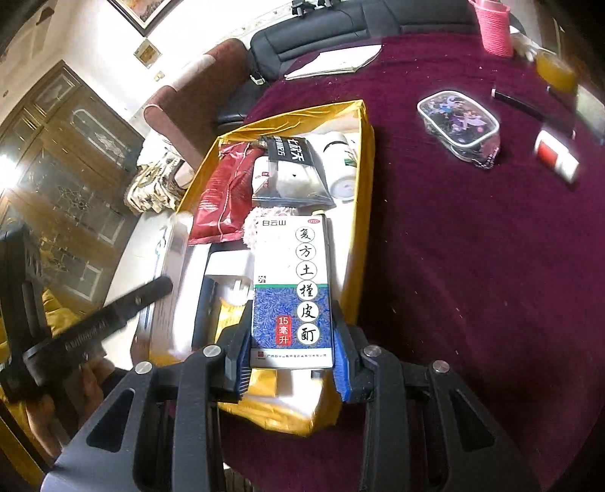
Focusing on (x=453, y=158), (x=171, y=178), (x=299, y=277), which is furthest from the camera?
(x=171, y=178)

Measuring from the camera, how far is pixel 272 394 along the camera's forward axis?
0.15 meters

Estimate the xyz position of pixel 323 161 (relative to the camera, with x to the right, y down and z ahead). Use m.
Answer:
(0.030, -0.087, 0.220)

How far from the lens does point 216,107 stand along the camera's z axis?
3.915 feet

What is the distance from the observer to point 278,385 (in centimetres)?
15.7

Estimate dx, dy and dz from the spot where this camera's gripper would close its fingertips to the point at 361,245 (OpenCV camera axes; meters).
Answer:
(0.048, -0.039, 0.031)

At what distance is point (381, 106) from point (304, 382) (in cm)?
33.8

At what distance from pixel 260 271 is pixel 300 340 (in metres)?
0.04

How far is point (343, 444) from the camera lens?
0.12m

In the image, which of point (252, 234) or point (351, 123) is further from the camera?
point (351, 123)

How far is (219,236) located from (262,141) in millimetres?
118

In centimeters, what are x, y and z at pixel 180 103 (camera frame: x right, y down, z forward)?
(-61.6, -79.0, 98.3)

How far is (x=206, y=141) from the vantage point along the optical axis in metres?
1.21

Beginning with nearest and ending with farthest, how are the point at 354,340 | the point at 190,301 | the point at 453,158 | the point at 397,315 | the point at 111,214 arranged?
the point at 354,340
the point at 397,315
the point at 453,158
the point at 190,301
the point at 111,214

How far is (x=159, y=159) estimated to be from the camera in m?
1.86

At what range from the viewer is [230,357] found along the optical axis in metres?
0.07

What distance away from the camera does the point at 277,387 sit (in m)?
0.16

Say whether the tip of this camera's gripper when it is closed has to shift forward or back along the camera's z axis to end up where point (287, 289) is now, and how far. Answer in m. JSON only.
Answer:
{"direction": "back", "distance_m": 0.023}

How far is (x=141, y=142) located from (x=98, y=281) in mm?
1859

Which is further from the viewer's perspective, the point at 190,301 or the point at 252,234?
the point at 190,301

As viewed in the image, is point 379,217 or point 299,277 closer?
point 299,277

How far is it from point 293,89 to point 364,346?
49.6 cm

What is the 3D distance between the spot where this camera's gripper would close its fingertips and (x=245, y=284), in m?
0.08

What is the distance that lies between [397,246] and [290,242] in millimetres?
103

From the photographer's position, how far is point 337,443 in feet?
0.40

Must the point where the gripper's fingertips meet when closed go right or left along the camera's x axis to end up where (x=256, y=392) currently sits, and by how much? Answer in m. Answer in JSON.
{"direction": "left", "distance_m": 0.030}

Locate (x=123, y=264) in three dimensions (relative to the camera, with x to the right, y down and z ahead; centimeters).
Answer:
(-194.0, 18.1, 215.0)
